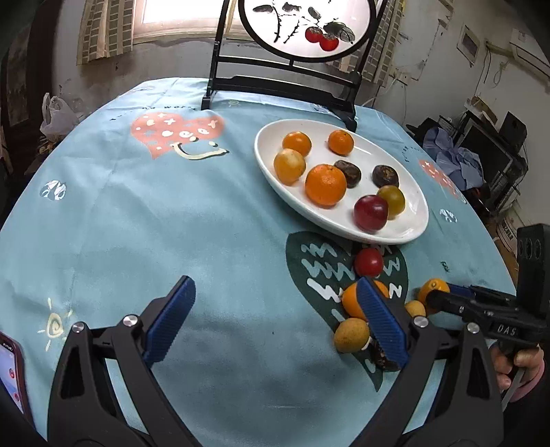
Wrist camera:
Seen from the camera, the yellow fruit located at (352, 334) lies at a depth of 128 mm.
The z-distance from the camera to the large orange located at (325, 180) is 212 mm.
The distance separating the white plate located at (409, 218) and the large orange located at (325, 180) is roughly 142 mm.
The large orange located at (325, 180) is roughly 45 mm across.
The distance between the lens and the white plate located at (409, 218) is 248 mm.
